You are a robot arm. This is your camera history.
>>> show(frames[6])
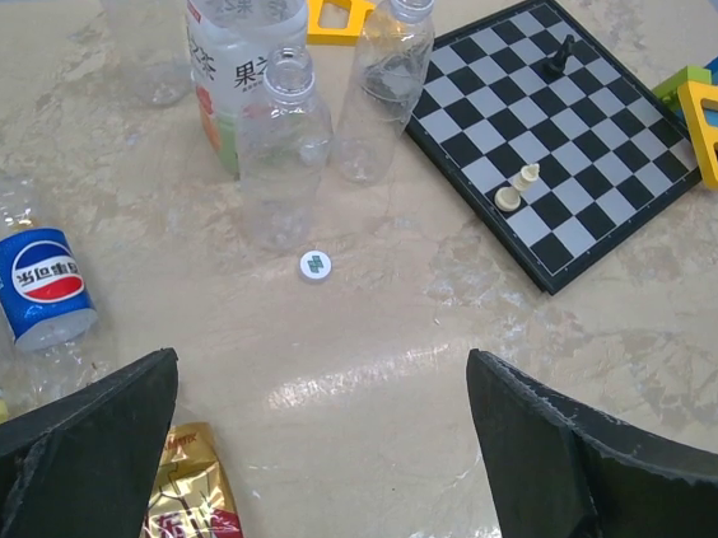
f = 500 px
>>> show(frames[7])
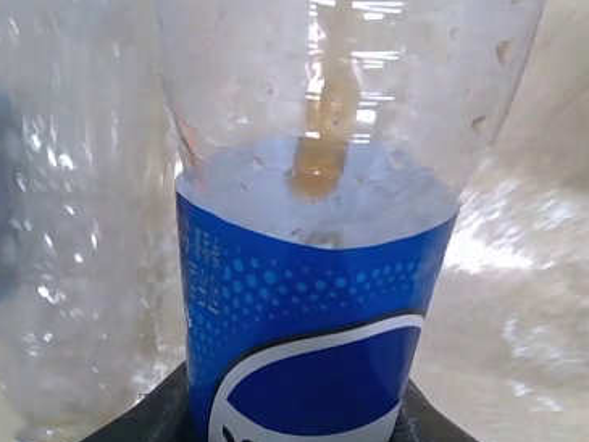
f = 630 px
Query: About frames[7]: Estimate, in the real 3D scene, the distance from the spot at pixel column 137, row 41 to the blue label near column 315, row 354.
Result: 25.3cm.
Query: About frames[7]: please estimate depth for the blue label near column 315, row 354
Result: 8.4cm.
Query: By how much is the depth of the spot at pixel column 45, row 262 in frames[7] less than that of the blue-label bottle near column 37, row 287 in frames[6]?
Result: 6.2cm.
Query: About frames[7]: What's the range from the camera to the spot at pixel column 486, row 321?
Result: 29.4cm.
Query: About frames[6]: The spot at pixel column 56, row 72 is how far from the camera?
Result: 50.4cm.
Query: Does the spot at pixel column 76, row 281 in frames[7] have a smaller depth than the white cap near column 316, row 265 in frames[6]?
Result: Yes.
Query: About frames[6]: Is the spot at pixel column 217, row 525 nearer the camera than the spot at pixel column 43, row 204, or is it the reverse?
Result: The spot at pixel column 217, row 525.
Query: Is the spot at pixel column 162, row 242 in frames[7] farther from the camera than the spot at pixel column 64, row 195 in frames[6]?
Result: No.
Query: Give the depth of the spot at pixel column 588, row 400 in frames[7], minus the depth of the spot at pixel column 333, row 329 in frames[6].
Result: -15.3cm.
